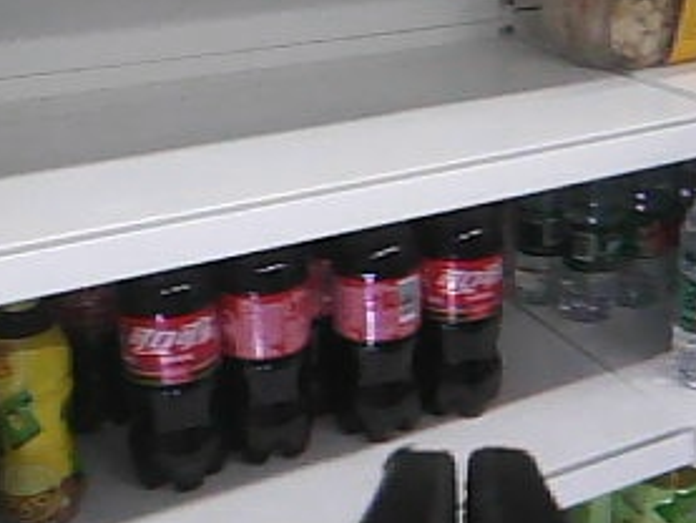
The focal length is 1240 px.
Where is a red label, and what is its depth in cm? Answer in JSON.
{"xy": [458, 287], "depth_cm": 106.7}
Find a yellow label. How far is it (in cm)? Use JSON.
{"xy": [23, 375], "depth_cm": 91.6}
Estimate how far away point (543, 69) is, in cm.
113.9
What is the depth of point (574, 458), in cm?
107.9
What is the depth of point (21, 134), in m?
0.950
